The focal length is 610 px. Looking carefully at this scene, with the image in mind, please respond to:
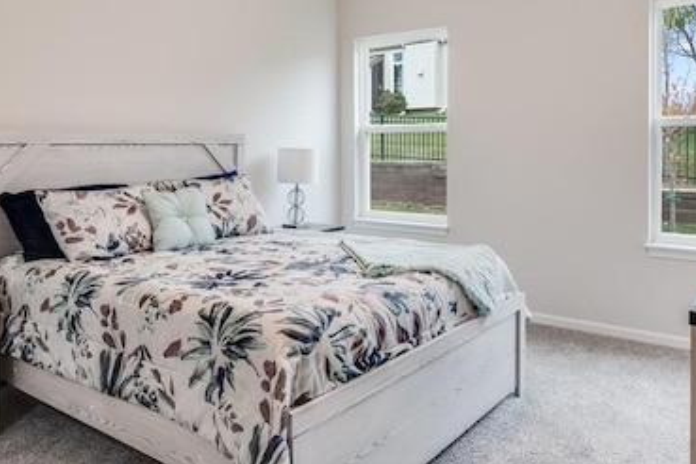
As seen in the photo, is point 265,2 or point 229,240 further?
point 265,2

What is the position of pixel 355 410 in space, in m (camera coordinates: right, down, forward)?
(0.03, 0.55, 1.97)

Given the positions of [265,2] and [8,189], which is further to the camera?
[265,2]

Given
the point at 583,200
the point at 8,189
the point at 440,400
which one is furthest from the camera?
the point at 583,200

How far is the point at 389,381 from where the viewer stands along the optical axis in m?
2.10

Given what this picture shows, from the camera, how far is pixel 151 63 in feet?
12.1

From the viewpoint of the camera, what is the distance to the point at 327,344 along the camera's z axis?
1.88 metres

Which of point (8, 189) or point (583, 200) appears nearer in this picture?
point (8, 189)

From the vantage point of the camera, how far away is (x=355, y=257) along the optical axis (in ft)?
8.97

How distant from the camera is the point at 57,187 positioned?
130 inches

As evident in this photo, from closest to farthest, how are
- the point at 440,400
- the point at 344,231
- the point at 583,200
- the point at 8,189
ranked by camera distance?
the point at 440,400
the point at 8,189
the point at 583,200
the point at 344,231

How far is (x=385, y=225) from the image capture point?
4.92 metres

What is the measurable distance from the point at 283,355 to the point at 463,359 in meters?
1.01

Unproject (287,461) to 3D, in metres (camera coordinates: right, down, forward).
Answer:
(-0.16, 0.61, 1.73)

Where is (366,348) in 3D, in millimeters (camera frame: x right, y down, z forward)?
(66, 370, 2011)

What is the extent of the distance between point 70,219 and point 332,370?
1.72m

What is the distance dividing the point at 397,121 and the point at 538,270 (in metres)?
1.65

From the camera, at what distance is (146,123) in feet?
12.2

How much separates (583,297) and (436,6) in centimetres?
230

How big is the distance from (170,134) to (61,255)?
1.14 metres

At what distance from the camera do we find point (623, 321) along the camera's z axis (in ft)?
12.3

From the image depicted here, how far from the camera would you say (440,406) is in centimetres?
239

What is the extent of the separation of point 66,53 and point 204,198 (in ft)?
3.52
